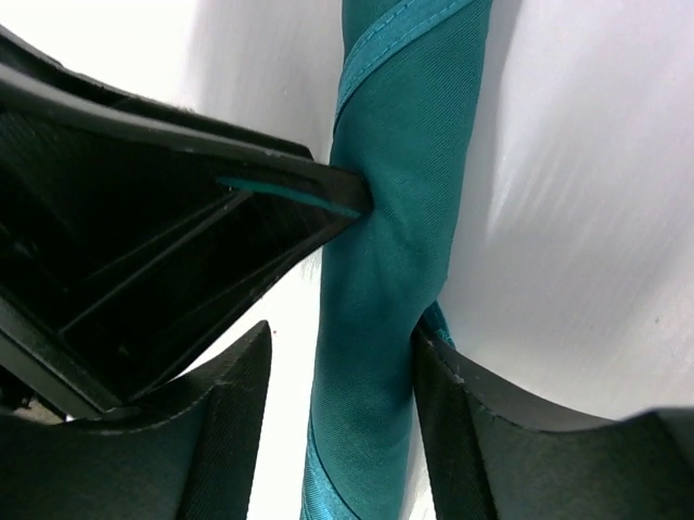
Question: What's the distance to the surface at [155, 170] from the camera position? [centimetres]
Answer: 9 centimetres

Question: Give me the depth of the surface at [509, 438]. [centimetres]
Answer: 6 centimetres

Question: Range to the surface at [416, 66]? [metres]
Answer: 0.11 metres

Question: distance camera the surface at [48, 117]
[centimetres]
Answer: 8 centimetres

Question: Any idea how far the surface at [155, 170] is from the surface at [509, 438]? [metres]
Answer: 0.08 metres

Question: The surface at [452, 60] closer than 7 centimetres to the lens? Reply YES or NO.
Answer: NO

